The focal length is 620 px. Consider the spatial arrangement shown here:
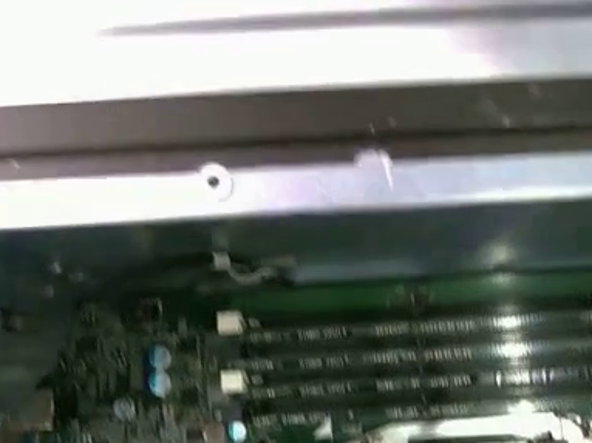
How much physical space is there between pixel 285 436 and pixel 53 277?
10.4 cm

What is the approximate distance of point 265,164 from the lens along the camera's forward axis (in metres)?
0.089

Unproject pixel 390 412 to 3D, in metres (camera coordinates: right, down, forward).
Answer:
(0.034, 0.070, 0.224)

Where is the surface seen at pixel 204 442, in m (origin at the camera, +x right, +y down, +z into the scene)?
(-0.033, 0.080, 0.218)

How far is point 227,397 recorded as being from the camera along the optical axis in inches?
8.35

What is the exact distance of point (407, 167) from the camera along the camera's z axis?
0.292ft

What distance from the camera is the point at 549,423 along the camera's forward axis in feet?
0.732

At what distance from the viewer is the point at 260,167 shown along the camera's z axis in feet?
0.291

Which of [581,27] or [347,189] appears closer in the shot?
[347,189]

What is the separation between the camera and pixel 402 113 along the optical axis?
0.294 ft

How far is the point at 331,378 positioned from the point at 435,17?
0.172m

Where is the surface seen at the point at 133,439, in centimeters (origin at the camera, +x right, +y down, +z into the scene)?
(-5.9, 7.9, 21.9)

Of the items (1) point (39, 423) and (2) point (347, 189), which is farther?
(1) point (39, 423)

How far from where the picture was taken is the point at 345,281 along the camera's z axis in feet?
0.745

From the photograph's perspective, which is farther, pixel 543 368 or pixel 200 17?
pixel 200 17

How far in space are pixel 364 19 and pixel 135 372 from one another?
0.607 ft

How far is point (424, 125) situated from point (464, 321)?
15.7cm

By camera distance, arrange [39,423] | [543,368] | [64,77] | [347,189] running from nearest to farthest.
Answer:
[347,189]
[39,423]
[543,368]
[64,77]

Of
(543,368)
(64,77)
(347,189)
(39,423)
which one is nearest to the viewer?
(347,189)

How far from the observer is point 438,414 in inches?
8.80

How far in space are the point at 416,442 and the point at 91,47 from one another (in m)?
0.217

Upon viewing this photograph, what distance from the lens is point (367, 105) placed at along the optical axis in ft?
0.294

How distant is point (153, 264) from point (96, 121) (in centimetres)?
9.9
